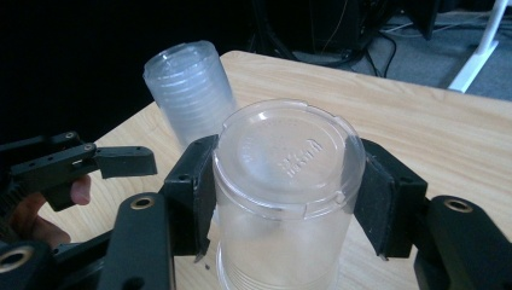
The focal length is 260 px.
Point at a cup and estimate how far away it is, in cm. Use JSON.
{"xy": [289, 154], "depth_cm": 8.7}
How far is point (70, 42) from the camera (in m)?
1.042
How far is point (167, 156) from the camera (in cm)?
39.5
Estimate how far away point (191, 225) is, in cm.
7.5
